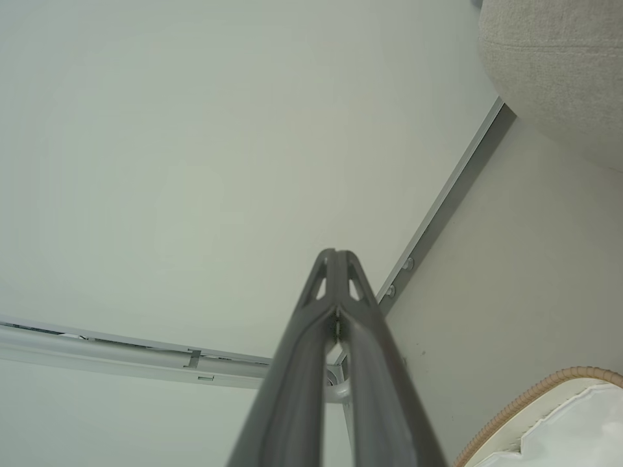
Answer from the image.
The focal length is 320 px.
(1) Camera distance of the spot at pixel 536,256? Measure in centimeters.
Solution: 53.1 cm.
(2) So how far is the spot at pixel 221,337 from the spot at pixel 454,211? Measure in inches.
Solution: 27.1 in.
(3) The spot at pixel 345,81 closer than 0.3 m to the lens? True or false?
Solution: False.
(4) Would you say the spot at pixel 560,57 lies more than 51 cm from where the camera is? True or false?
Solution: False.
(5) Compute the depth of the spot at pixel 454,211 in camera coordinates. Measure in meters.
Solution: 0.763 m.
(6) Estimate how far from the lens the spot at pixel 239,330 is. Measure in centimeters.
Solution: 86.5 cm.
